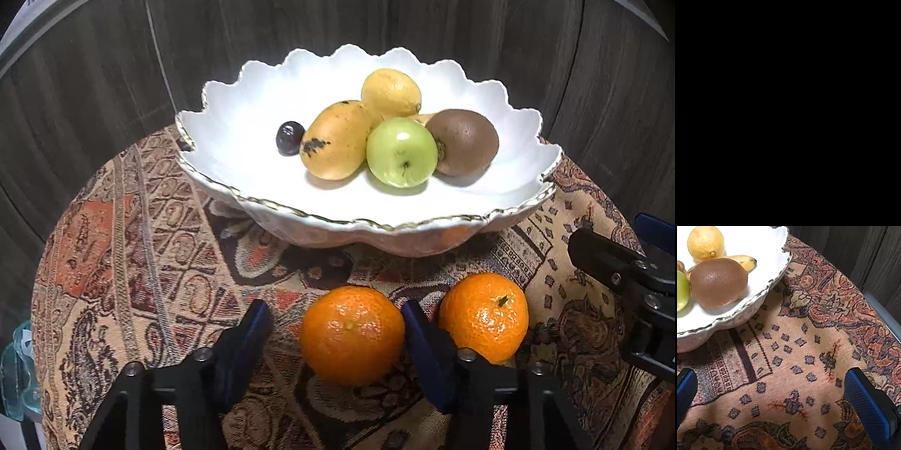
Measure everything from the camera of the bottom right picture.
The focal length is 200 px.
Compute the depth of the cloth @ (x=799, y=349) in camera coordinates. In centimeters, please. Answer in JSON. Answer: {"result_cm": 19.8}
Compute the depth of the surface at (x=695, y=361) in camera coordinates. In centimeters, please. Answer in JSON. Answer: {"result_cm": 17.6}
Compute the depth of the surface at (x=848, y=272) in camera coordinates. In centimeters, please. Answer in JSON. Answer: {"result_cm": 34.9}
Compute the depth of the surface at (x=896, y=294) in camera coordinates. In centimeters, please. Answer in JSON. Answer: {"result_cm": 28.3}
Compute the depth of the surface at (x=792, y=342) in camera coordinates. In centimeters, please. Answer in JSON. Answer: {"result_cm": 20.2}
Compute the depth of the surface at (x=866, y=308) in camera coordinates. In centimeters, please. Answer in JSON. Answer: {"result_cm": 21.8}
Camera-to-surface at (x=727, y=372) range? In centimeters, please. Answer in JSON. Answer: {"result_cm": 17.5}
